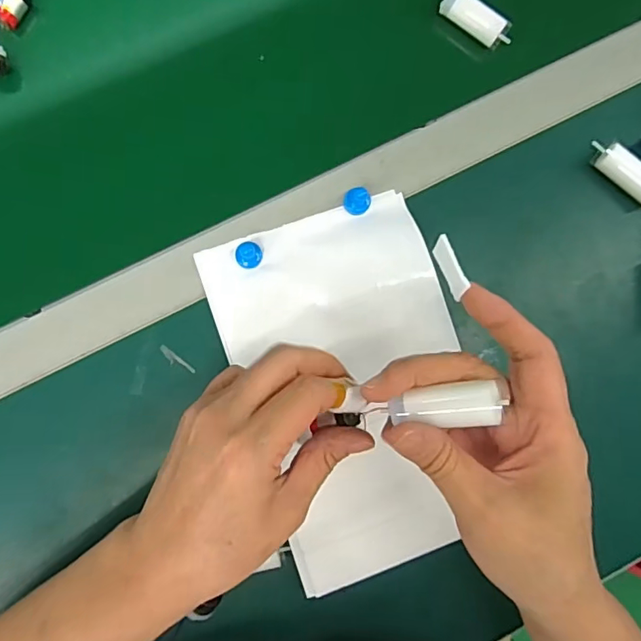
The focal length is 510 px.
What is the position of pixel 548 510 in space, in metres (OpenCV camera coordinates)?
(0.097, 0.082, 0.227)

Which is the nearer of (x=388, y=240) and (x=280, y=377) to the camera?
(x=280, y=377)

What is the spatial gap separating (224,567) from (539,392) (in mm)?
160

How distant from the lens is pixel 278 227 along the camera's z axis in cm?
36.5

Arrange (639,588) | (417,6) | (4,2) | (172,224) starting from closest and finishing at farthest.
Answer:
(4,2) → (417,6) → (172,224) → (639,588)

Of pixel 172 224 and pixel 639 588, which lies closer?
pixel 172 224

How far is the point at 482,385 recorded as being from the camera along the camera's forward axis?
241 mm

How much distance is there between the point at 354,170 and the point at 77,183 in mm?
239

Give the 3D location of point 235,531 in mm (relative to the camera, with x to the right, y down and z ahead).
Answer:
(-38, 93, 227)

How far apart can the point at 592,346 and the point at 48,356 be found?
0.381m

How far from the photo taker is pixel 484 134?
1.246ft

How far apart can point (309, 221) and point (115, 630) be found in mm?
264

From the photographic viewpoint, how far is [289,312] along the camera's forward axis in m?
0.361

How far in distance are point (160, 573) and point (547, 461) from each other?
17.7cm

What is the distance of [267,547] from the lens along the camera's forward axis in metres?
0.239

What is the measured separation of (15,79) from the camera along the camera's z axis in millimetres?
367

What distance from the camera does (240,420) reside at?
0.759ft

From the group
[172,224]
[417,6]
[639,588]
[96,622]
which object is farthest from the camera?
[639,588]

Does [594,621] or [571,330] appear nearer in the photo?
[594,621]

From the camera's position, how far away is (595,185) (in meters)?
0.381

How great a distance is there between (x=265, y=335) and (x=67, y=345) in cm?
13.6

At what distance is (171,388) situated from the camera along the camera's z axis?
35.1 centimetres

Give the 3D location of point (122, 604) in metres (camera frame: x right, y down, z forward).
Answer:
(-0.090, 0.128, 0.233)
